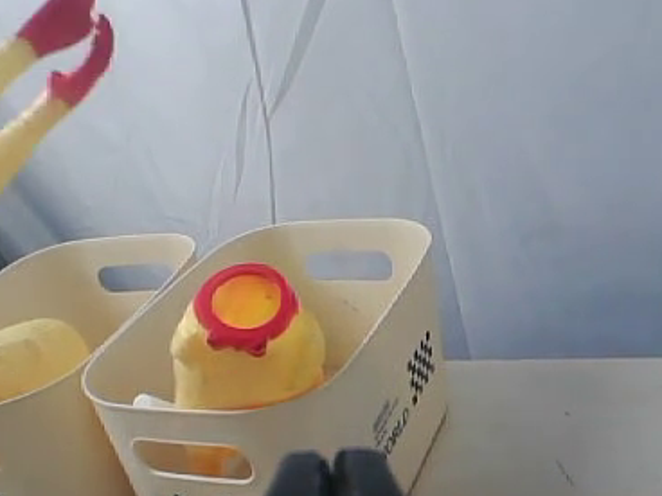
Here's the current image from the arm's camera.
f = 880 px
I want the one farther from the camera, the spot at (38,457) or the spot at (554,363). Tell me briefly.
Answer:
The spot at (554,363) is further.
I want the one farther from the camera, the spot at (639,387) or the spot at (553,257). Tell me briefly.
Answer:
The spot at (553,257) is further.
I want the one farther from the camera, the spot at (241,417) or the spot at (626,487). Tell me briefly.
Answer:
The spot at (626,487) is further.
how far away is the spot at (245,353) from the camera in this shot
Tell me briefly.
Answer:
About 423 millimetres.
